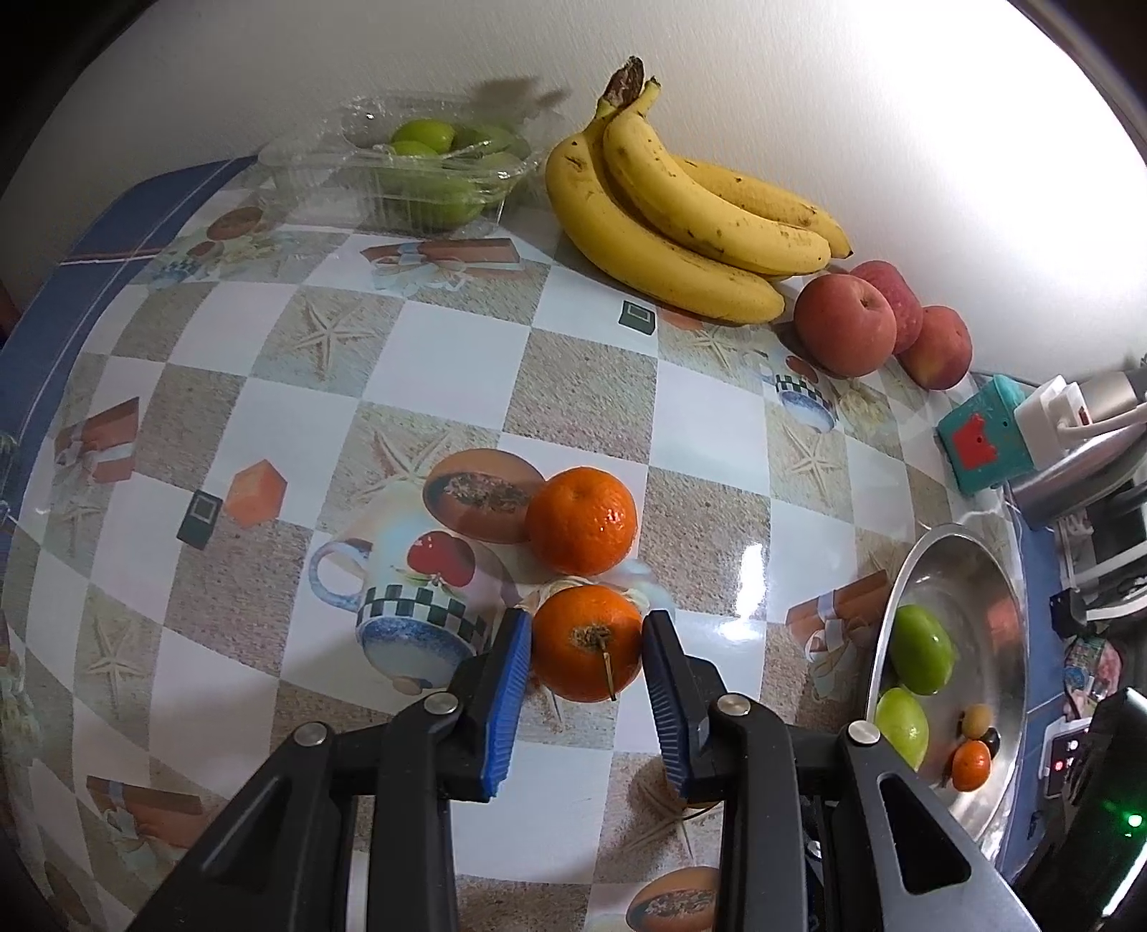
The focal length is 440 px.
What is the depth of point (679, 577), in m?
0.185
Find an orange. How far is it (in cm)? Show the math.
Position in the image: (583, 515)
Endpoints: (525, 521), (636, 521)
Size in pixels = 636 − 525 = 111 px
Real size ≈ 4.0 cm
Depth = focal length × real size / size in pixels = 440 × 4.0 / 111 = 15.9 cm
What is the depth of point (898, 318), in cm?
25.6
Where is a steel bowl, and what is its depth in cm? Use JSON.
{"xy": [950, 574], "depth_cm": 22.1}
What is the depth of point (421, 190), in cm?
19.3
